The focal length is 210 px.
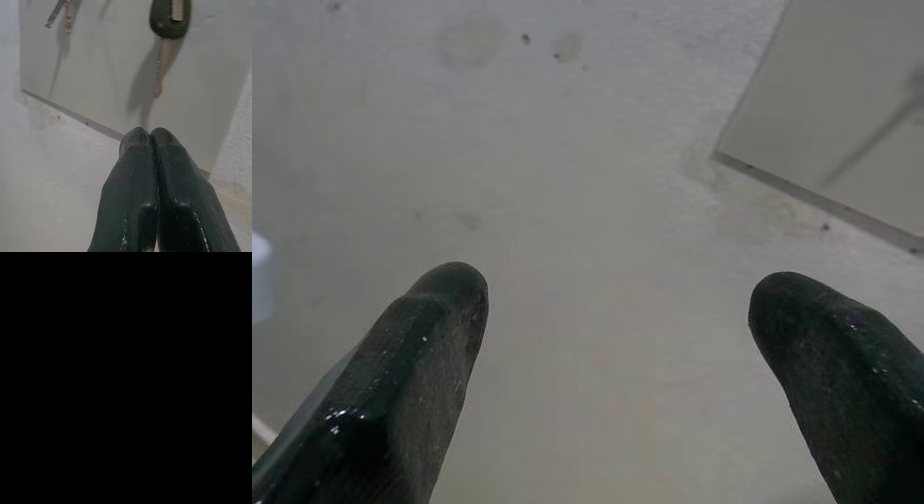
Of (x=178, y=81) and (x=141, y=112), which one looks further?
(x=141, y=112)

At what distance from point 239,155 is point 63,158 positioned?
0.768 ft

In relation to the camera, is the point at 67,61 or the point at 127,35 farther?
the point at 67,61

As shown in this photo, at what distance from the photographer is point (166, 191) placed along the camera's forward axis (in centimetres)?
6.1

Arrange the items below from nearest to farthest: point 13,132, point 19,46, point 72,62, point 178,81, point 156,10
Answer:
point 156,10
point 178,81
point 72,62
point 19,46
point 13,132

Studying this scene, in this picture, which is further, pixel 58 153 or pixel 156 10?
pixel 58 153

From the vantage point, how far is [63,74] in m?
0.266

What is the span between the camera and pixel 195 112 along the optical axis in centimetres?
17.9

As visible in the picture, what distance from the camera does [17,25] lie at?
0.299 metres

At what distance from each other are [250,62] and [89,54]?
0.156 m

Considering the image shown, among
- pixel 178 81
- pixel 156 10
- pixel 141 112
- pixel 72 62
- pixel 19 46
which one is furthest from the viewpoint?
pixel 19 46

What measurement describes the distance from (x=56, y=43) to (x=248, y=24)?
206 millimetres

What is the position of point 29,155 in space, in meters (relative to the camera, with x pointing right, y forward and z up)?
(-0.169, 0.373, -0.052)

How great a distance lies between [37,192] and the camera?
38.9cm

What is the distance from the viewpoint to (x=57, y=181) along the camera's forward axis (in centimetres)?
34.0

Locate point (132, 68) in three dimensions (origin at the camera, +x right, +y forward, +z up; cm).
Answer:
(0.6, 20.4, 5.5)

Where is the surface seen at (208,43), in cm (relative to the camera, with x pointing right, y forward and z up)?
(6.3, 15.9, 6.3)

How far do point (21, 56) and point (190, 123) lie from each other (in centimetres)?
26.5

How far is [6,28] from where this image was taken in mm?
319

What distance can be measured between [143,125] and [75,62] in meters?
0.110

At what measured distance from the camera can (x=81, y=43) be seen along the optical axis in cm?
23.3

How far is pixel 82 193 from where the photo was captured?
12.13 inches

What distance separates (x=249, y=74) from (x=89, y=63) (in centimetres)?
15.7
